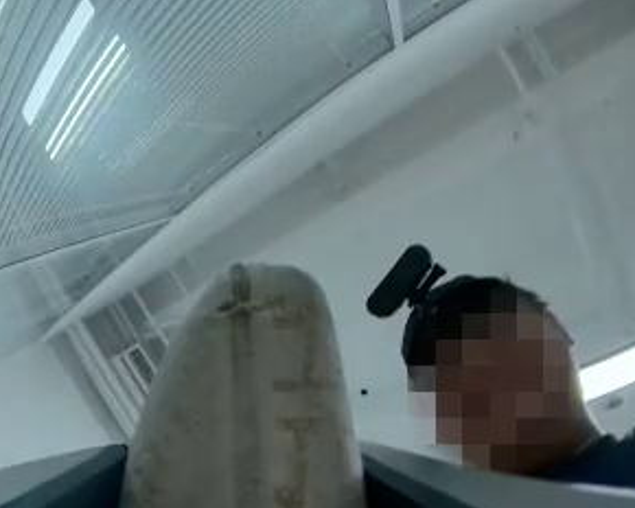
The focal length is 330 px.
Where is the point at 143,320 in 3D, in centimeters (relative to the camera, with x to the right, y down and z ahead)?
(-171.5, 67.2, 293.3)

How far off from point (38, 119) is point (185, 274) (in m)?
2.616

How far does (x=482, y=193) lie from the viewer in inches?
82.61

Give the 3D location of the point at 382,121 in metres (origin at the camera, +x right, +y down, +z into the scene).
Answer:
(0.434, -0.840, 2.127)

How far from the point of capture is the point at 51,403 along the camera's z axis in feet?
7.292

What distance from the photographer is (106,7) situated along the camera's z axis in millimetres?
291

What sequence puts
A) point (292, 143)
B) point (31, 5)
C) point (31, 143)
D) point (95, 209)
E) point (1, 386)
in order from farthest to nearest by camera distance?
point (1, 386) > point (292, 143) > point (95, 209) > point (31, 143) > point (31, 5)

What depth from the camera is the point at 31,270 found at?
2.650 ft

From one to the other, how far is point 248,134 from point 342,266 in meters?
1.499

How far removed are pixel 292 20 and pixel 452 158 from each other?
68.32 inches

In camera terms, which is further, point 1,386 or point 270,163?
point 1,386

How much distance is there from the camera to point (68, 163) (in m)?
0.511

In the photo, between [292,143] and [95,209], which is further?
[292,143]

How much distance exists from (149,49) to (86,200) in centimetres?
46.9

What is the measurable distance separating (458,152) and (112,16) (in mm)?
2111

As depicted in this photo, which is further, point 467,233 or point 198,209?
point 467,233

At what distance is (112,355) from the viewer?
2636 mm

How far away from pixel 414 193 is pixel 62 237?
2.002m

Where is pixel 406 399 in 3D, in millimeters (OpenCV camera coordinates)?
(743, 1130, 2559)

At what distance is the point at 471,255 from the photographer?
220.8 cm

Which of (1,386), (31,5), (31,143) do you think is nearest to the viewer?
(31,5)

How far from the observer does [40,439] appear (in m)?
2.002

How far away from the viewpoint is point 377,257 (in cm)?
236.1
